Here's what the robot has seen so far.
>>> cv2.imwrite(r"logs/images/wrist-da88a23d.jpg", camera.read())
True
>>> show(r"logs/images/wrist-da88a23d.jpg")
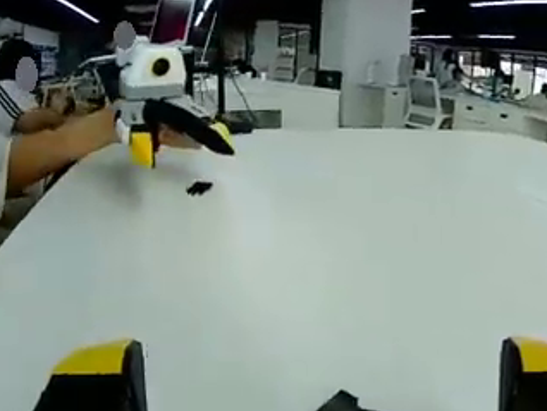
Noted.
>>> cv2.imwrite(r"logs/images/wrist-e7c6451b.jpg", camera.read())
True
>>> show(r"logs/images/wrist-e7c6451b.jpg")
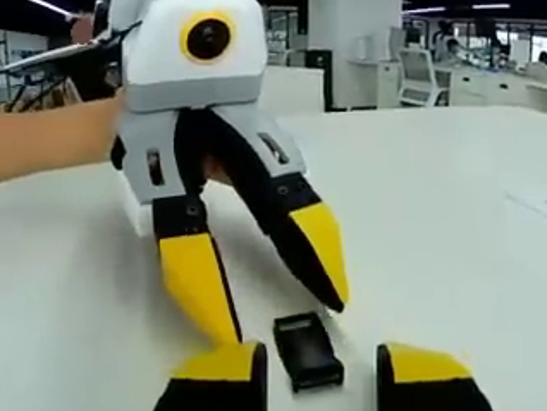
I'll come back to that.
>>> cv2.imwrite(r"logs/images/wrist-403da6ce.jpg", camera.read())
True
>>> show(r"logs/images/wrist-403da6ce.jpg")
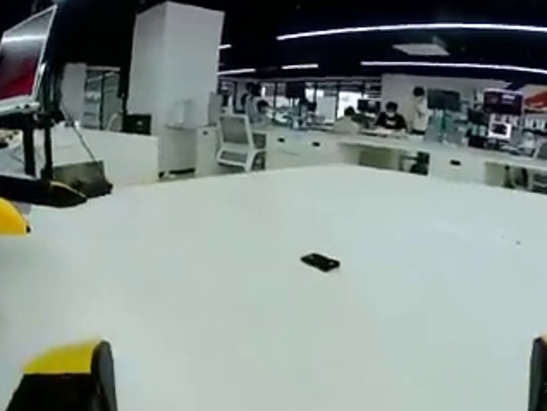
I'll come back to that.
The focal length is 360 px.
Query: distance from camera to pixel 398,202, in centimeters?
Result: Approximately 75 cm.
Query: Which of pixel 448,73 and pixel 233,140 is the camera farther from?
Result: Pixel 448,73.
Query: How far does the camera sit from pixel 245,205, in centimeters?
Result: Approximately 68 cm.
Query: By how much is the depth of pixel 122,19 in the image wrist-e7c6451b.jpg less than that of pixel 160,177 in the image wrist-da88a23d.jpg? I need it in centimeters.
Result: 26 cm.
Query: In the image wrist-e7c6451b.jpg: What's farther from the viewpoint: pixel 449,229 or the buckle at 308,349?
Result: Pixel 449,229.
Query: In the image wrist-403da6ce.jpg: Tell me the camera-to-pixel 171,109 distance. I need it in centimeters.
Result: Approximately 483 cm.
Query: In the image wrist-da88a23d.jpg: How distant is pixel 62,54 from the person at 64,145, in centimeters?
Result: Approximately 630 cm.
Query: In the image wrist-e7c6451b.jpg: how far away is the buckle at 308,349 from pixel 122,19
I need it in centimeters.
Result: Approximately 19 cm.
